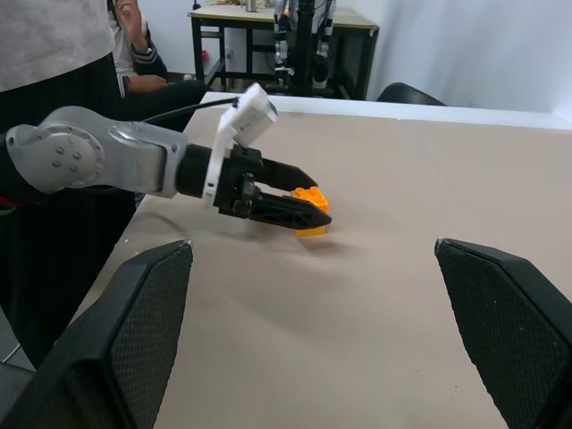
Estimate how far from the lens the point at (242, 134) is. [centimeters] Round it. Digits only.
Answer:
30
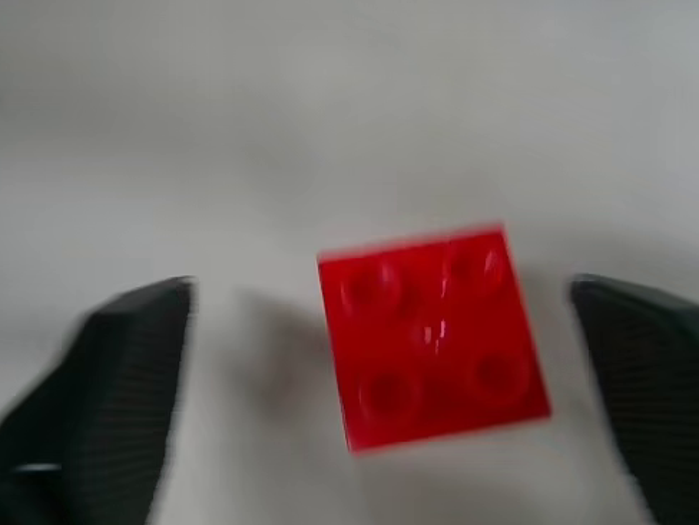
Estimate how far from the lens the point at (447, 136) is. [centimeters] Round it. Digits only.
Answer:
13
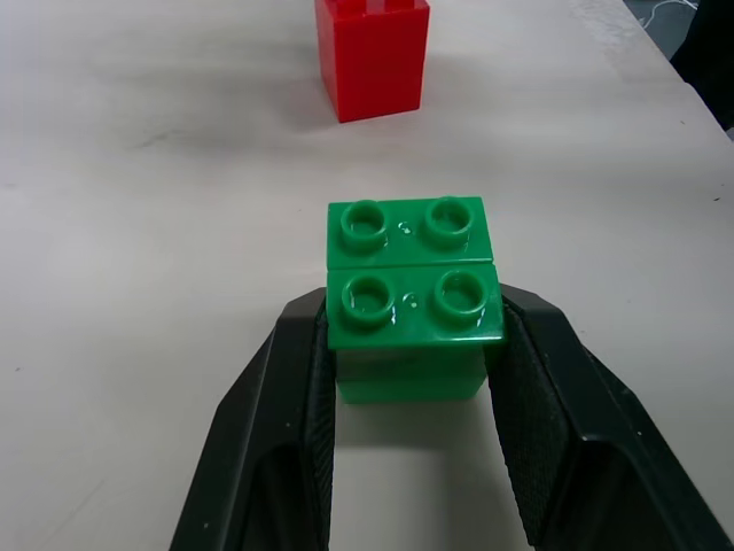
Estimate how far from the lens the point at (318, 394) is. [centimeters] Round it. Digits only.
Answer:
7
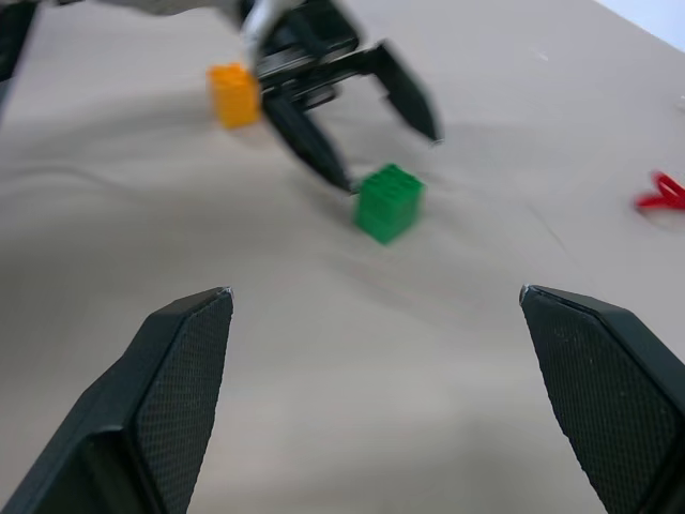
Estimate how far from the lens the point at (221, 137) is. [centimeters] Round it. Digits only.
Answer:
34
